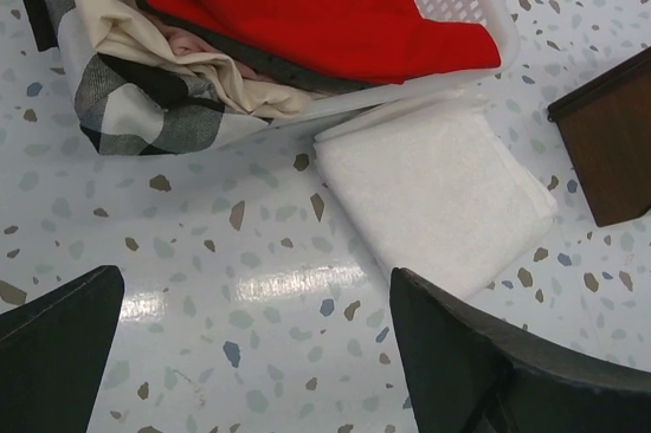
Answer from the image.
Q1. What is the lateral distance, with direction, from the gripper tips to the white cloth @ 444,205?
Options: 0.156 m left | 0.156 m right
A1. 0.156 m right

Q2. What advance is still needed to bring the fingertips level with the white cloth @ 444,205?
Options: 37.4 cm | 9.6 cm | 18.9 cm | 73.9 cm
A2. 18.9 cm

